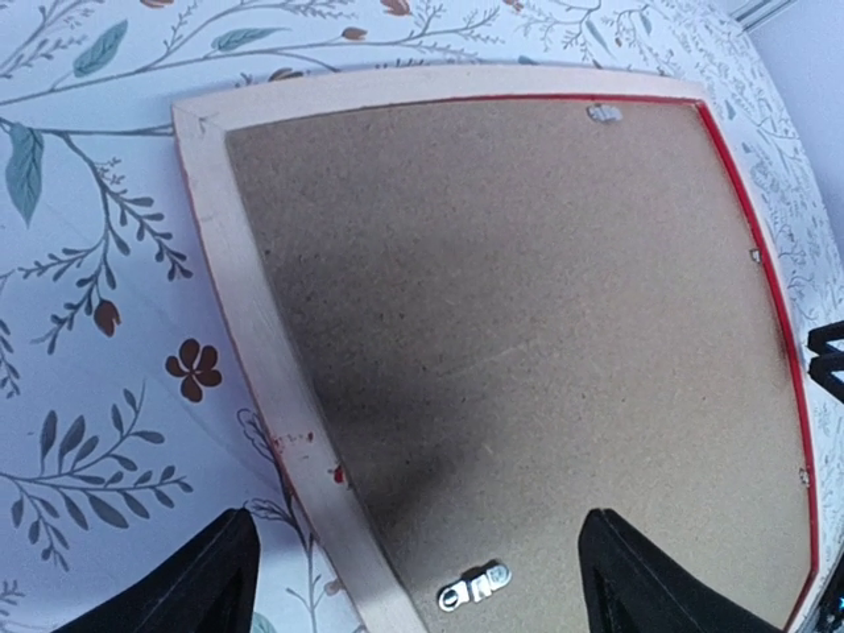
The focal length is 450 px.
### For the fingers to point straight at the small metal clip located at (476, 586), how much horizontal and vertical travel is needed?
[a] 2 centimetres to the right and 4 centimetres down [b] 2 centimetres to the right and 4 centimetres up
a

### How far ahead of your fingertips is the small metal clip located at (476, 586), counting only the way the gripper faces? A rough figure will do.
1 centimetre

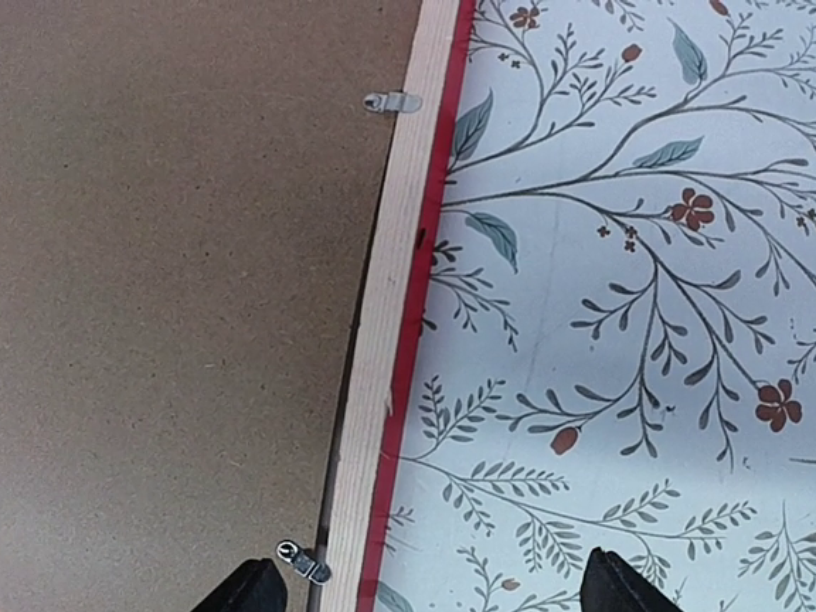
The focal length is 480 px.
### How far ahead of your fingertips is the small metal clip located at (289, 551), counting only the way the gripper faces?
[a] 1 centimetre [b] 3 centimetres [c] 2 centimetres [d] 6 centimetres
d

